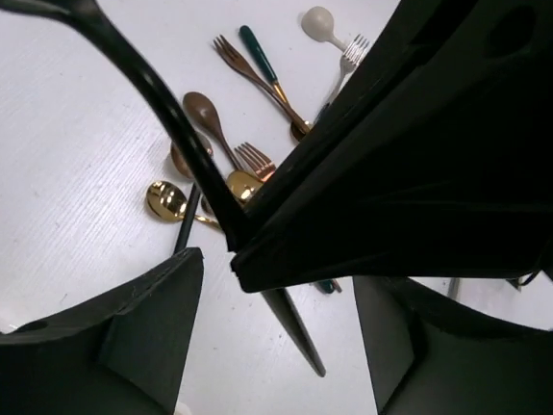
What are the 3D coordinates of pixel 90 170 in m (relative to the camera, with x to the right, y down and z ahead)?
(-0.182, -0.036, 0.375)

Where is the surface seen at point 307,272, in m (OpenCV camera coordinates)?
(0.008, 0.017, 0.097)

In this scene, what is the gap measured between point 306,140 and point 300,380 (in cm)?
37.5

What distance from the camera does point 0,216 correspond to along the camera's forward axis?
1.096 feet

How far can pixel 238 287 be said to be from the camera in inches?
16.02

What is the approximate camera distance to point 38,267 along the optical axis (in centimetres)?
33.6

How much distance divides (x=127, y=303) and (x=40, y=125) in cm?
35.1

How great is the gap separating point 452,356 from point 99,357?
6.4 cm

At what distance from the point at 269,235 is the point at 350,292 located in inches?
15.65

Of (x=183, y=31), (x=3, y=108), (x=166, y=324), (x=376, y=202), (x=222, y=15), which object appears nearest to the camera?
(x=376, y=202)

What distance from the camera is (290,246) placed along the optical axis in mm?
92

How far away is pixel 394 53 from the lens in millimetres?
86

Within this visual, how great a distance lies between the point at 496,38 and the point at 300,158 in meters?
0.048

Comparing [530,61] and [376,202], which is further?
[376,202]

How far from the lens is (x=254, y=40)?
49.5 centimetres

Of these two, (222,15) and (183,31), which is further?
(222,15)

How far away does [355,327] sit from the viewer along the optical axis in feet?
1.497

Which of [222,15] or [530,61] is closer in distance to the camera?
[530,61]

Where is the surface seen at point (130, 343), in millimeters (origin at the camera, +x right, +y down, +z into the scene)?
(-33, 31, 85)

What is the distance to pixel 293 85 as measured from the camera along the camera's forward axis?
51.4cm

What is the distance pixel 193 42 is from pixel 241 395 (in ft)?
1.334

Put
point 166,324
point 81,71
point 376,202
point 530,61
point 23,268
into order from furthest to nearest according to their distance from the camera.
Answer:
point 81,71 > point 23,268 > point 166,324 > point 376,202 > point 530,61

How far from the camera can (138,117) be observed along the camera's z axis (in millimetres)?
411
